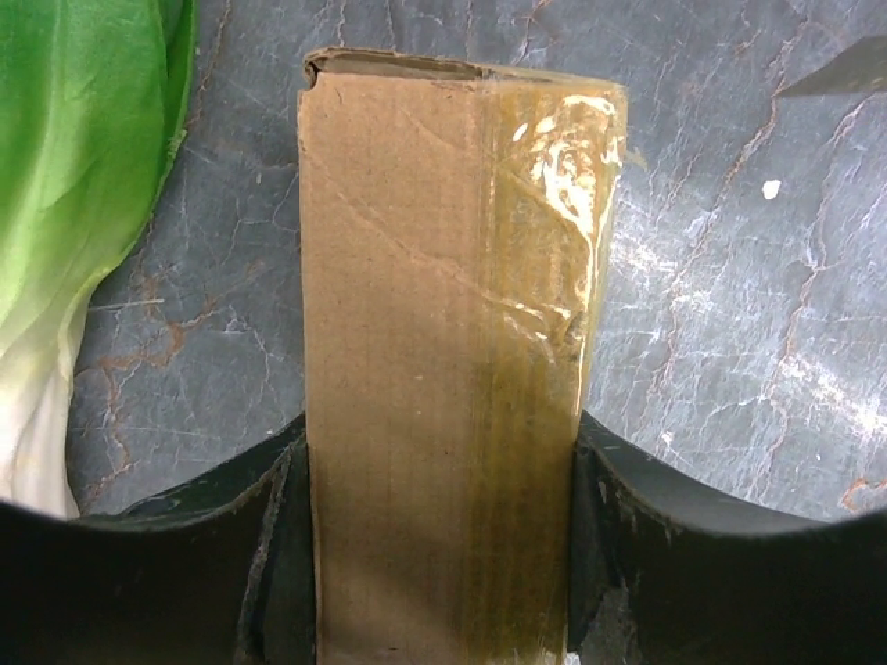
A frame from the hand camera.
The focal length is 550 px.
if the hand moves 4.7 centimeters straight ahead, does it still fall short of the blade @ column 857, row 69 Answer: yes
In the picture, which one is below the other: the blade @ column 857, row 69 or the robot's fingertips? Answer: the robot's fingertips
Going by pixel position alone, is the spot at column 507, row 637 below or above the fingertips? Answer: below
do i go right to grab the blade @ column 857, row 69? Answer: yes
